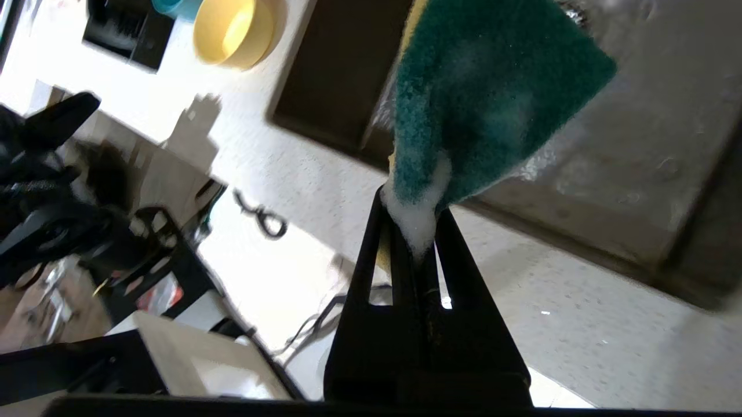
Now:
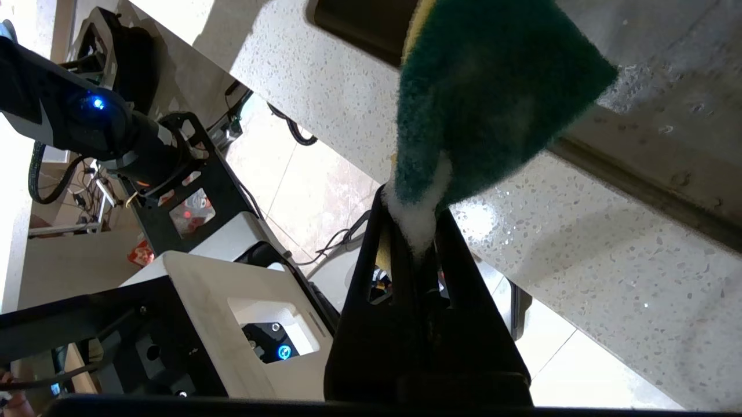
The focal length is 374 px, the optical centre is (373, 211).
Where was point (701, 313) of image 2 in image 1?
[590, 319]
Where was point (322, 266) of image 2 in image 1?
[291, 359]
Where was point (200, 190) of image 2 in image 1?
[169, 274]
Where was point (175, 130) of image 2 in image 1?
[146, 222]
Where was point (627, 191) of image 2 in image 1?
[520, 229]
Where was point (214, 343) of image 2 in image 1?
[178, 388]
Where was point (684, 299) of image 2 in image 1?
[577, 310]
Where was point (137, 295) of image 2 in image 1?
[109, 345]
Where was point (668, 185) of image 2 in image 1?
[577, 233]
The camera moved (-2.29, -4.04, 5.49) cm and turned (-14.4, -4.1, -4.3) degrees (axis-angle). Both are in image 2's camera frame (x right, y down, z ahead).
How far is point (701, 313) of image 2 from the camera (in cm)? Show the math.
In image 1: (590, 319)
Lens distortion: small
Without the rotation = (590, 319) rotated by (14.4, 4.1, 4.3) degrees = (611, 241)
Shift in x = 611 - 701 = -90 px
Pixels from centre = 611 - 373 = 238 px
Depth = (focal length * move right - pixels from centre * move ahead) / shift = (374 * (-2.29) - 238 * 5.49) / (-90) = (-856.46 - 1306.62) / (-90) = -2163.08 / (-90) = 24.0 cm
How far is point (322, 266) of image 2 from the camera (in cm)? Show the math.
In image 1: (291, 359)
Lens distortion: small
Without the rotation = (291, 359) rotated by (14.4, 4.1, 4.3) degrees = (316, 252)
Shift in y = 252 - 266 = -14 px
Pixels from centre = 252 - 211 = 41 px
Depth = (focal length * move down - pixels from centre * move ahead) / shift = (374 * (-4.04) - 41 * 5.49) / (-14) = (-1510.96 - 225.09) / (-14) = -1736.05 / (-14) = 124.0 cm
